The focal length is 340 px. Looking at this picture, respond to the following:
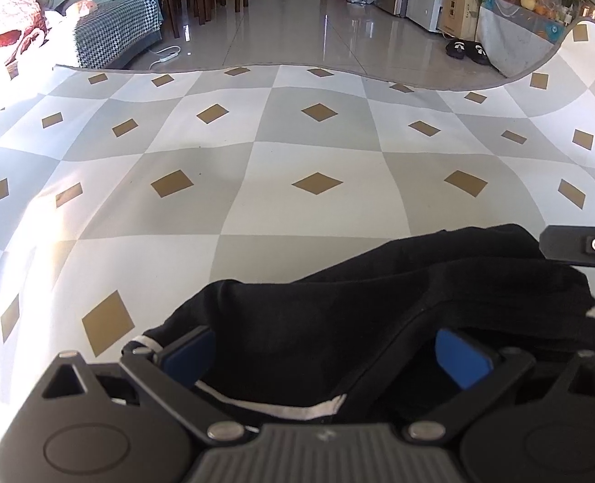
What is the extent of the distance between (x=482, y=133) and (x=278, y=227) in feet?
1.386

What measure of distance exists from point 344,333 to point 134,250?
0.233 metres

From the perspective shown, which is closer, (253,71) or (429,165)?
(429,165)

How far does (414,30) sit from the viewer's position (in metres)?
1.985

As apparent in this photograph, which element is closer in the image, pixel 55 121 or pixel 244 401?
pixel 244 401

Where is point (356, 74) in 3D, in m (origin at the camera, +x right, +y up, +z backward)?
(0.120, 0.357, -0.657)

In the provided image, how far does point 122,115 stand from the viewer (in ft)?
1.795

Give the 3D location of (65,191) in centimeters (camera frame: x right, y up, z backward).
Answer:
(-33.0, 7.3, -39.8)

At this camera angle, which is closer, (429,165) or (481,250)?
(481,250)

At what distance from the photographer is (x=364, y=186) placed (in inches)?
14.12

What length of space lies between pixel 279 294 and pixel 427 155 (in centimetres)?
34.9

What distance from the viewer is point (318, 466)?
48mm

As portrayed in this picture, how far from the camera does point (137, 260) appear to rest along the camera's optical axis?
0.286 meters

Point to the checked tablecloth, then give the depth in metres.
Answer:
(319, 154), 0.425 metres

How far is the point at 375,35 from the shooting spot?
1.860 meters

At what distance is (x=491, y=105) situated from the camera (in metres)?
0.591

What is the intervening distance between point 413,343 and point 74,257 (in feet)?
1.068

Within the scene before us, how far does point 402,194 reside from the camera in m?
0.337
